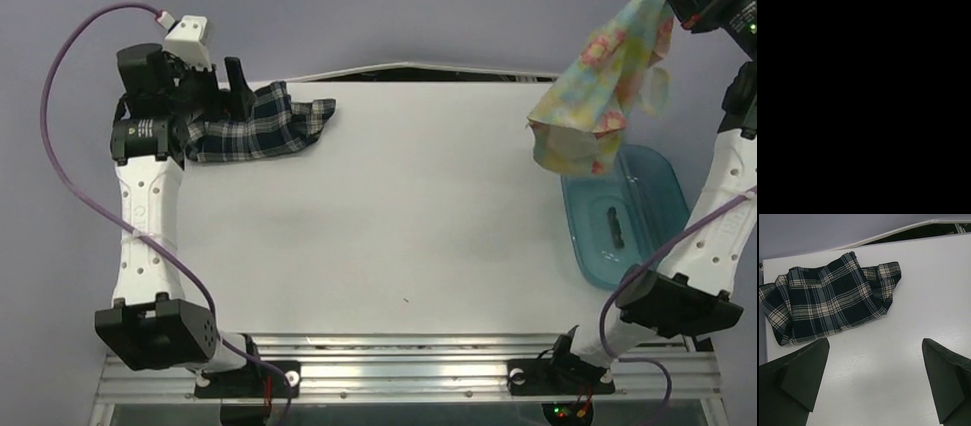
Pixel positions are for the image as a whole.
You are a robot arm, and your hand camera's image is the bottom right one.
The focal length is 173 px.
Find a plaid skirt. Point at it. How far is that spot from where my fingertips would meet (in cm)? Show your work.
Where the fingertips would meet: pixel (874, 341), depth ≈ 14.9 cm
Plaid skirt: pixel (828, 302), depth ≈ 44.6 cm
Ahead = object depth - fingertip depth = 44.6 - 14.9 = 29.7 cm
Right of the fingertips ≈ -13.3 cm
Down from the fingertips ≈ -6.8 cm
Total distance = √(ahead² + right² + down²) = √(29.7² + (-13.3)² + (-6.8)²) = 33.2 cm
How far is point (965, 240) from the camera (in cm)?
60.9
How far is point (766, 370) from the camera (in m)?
0.08
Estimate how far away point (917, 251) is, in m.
0.58
